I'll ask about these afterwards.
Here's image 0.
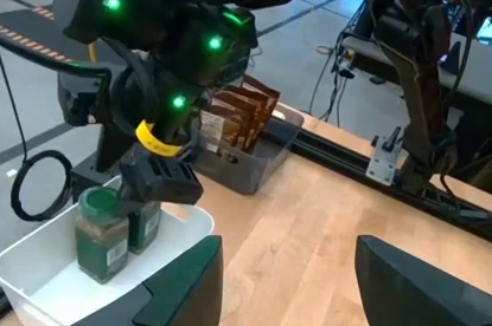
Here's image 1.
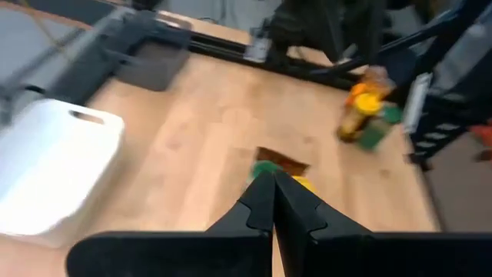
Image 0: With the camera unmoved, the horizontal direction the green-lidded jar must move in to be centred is right.
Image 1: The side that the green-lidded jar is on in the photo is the right.
